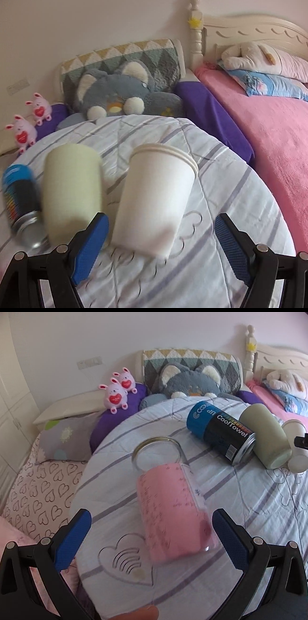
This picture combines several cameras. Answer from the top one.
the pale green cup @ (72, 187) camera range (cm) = 13.7
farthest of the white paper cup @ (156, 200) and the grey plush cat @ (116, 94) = grey plush cat
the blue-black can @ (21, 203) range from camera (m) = 0.134
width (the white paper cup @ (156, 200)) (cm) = 5.8
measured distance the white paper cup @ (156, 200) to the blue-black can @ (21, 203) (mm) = 154
